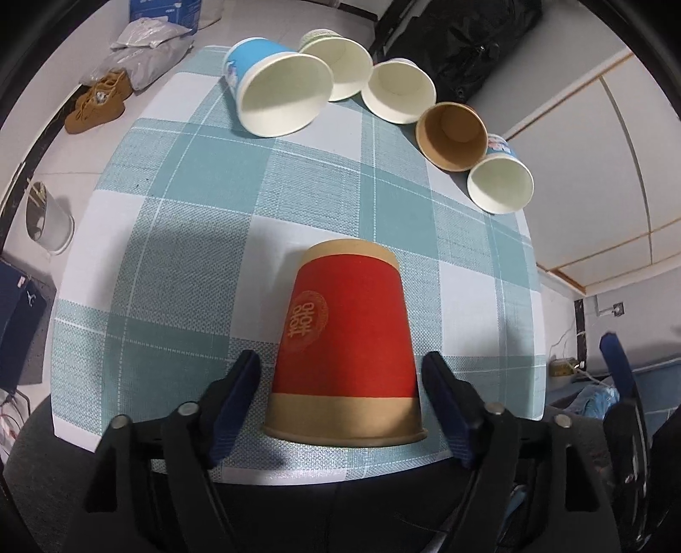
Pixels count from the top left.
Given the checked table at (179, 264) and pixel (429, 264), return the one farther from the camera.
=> It's pixel (429, 264).
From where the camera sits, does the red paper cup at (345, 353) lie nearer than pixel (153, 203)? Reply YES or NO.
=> YES
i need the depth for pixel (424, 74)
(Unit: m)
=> Roughly 0.172 meters.
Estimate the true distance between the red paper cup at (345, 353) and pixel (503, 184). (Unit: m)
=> Roughly 0.259 meters in a straight line.
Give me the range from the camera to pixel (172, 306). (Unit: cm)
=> 11.9 centimeters, roughly.
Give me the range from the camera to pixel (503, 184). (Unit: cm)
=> 22.5 centimeters.
